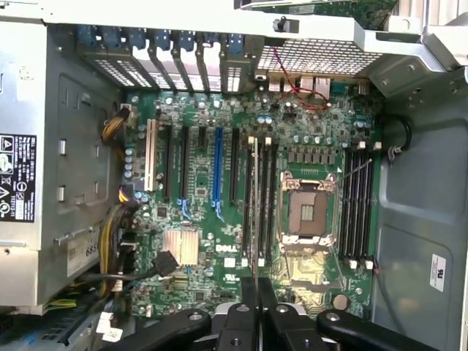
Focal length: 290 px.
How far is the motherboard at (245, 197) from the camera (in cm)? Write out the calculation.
Real span: about 30.5 cm
Edges: (136, 198), (377, 197)
Span in the image = sqrt((377 - 136)^2 + (198 - 197)^2) = 241 px
Depth = focal length * real span / span in the image = 290 * 30.5 / 241 = 36.7 cm
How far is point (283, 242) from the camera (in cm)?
36.5
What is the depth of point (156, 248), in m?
0.364
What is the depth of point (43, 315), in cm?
30.0
